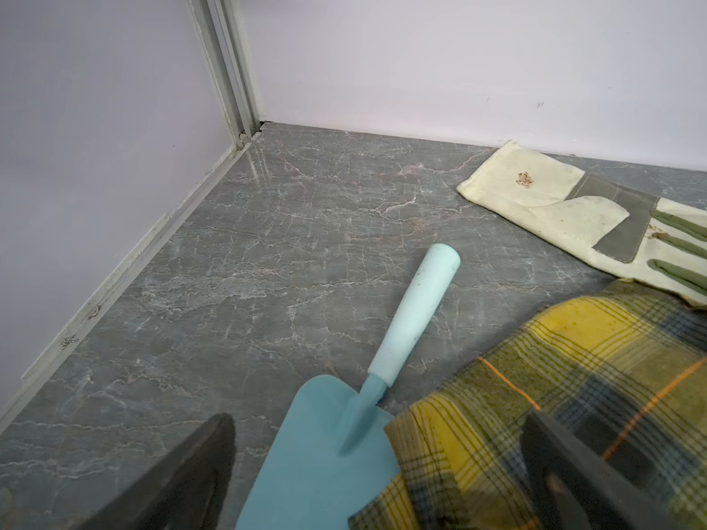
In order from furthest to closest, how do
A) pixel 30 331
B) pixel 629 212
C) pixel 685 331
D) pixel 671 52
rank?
pixel 671 52
pixel 629 212
pixel 30 331
pixel 685 331

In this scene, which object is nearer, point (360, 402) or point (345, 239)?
point (360, 402)

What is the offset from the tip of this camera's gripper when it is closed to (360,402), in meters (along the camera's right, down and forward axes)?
(-0.001, 0.028, 0.083)

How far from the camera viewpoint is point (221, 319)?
0.244 m

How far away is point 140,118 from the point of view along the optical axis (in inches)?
12.77

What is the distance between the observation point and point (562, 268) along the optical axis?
0.831 ft

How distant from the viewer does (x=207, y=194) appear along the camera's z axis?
35.7 cm

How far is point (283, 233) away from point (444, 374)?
0.195 metres

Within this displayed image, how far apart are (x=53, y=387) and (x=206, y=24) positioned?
0.387 metres

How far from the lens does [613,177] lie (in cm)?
33.8

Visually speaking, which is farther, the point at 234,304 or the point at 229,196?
the point at 229,196

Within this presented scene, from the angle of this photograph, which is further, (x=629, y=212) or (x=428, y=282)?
(x=629, y=212)

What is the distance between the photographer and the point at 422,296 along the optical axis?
211 mm

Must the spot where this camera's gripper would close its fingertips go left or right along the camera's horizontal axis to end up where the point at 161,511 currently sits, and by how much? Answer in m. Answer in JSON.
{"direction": "left", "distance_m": 0.047}

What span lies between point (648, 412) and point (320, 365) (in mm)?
187

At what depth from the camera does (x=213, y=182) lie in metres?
0.371

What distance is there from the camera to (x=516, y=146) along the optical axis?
368mm

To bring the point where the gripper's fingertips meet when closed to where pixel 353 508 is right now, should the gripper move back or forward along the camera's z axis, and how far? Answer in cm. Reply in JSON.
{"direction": "forward", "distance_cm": 5.6}

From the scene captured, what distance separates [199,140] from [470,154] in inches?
13.83

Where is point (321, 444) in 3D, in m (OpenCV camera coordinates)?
(-0.018, 0.095, 0.171)

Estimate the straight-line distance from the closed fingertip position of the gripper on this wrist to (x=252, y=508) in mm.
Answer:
105

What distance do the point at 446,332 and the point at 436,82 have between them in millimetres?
313

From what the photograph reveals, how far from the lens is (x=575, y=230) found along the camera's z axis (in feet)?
0.865

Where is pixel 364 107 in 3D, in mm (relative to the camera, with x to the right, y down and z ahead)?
(17, -208, 416)

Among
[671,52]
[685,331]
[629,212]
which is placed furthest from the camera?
[671,52]

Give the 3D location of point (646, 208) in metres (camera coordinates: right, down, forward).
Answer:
(0.300, -0.054, 0.285)

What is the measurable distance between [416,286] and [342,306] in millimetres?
65
